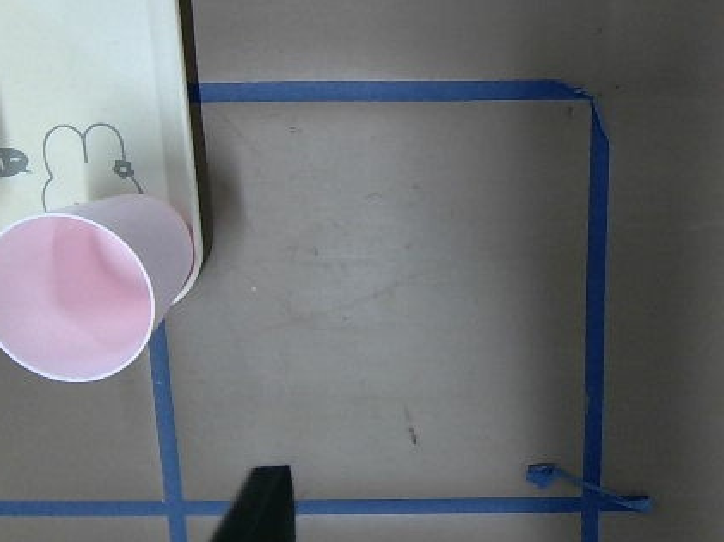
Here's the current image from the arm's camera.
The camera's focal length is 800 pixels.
how much do we shift the wrist sideways to center the fingers on the paper cup @ (78, 281)
left by 22.0 centimeters
How far ahead of the fingertips, along the approach axis, is the paper cup @ (78, 281)?
24.4 centimeters
